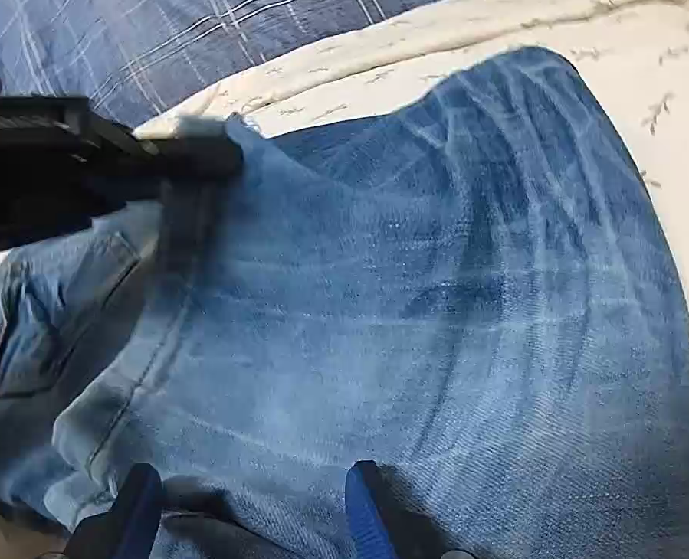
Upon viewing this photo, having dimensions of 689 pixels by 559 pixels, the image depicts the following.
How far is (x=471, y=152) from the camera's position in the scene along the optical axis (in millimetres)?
154

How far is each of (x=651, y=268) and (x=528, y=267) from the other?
38 millimetres

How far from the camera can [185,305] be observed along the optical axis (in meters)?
0.177

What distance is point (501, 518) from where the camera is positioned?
0.307 ft

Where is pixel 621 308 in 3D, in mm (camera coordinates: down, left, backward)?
(5, -76, -111)

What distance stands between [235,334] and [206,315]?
1.7cm

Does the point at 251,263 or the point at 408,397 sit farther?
the point at 251,263

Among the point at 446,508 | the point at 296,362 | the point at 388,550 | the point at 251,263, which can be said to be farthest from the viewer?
the point at 251,263

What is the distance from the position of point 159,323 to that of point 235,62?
0.419 metres

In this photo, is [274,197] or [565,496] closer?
[565,496]

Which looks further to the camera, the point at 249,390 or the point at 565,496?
the point at 249,390

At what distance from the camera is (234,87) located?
0.482 metres

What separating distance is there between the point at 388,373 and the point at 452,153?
7.9 centimetres

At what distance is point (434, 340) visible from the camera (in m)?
0.132

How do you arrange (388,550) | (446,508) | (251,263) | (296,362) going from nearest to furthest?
(388,550) < (446,508) < (296,362) < (251,263)

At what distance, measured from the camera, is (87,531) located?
0.239ft

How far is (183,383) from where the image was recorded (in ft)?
0.513

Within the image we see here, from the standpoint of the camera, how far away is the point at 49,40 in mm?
531

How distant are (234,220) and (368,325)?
75 millimetres

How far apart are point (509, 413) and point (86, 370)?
16.6 cm

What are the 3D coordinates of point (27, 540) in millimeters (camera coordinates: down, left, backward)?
(125, 150, -162)

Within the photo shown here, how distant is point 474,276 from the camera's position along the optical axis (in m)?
0.137

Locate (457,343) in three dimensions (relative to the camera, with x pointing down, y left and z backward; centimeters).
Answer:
(1.7, -3.2, -12.9)
